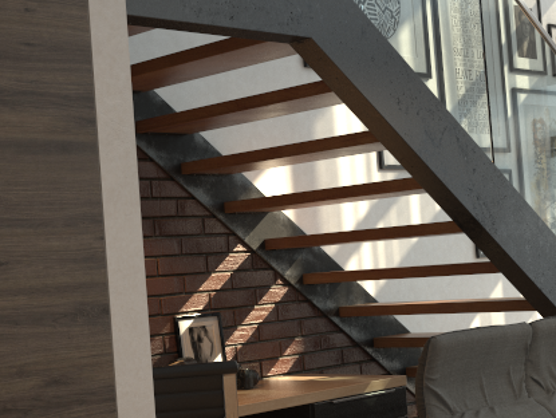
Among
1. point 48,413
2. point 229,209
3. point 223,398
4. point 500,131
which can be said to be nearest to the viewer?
point 48,413

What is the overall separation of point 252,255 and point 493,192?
1.22m

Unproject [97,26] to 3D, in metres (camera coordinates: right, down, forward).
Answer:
(-0.47, -0.48, 3.09)

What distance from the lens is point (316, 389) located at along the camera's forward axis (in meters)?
4.89

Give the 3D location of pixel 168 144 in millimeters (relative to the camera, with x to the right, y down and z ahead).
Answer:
(-474, -281, 5126)

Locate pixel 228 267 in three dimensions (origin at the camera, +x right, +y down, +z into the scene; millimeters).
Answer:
(-224, 263, 5360)

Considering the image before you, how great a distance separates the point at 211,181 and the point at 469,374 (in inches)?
60.9

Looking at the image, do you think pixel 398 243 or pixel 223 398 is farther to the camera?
pixel 398 243

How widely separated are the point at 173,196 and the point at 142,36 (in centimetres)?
70

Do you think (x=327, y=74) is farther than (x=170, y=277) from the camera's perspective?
No

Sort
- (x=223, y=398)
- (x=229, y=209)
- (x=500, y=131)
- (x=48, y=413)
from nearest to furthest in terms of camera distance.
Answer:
(x=48, y=413)
(x=223, y=398)
(x=500, y=131)
(x=229, y=209)

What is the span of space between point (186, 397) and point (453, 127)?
5.51 feet

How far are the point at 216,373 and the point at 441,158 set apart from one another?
58.4 inches

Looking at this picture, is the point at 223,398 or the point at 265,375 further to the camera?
the point at 265,375

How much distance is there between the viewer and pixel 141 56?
507 centimetres

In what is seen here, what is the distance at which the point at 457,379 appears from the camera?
4280 mm

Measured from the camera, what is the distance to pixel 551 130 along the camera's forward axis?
5.23 metres

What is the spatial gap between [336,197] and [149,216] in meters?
0.79

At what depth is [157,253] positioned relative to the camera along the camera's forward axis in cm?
504

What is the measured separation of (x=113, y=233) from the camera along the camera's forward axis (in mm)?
3068

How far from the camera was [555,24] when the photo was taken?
25.4 ft

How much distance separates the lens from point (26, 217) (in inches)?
113

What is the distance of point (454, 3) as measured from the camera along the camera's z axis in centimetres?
476
